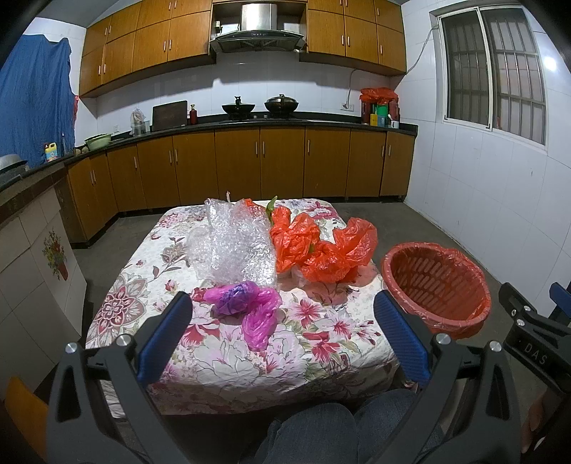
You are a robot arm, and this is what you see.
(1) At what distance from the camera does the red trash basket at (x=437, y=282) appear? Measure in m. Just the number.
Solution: 0.480
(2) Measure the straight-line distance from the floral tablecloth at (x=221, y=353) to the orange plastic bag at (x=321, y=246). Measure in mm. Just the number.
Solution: 232
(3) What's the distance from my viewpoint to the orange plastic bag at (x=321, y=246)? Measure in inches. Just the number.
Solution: 14.4
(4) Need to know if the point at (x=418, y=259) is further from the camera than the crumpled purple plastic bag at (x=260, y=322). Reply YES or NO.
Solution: YES
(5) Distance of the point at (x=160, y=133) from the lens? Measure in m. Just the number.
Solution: 1.519
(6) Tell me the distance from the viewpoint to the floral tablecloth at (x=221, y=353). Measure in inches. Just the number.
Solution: 10.0
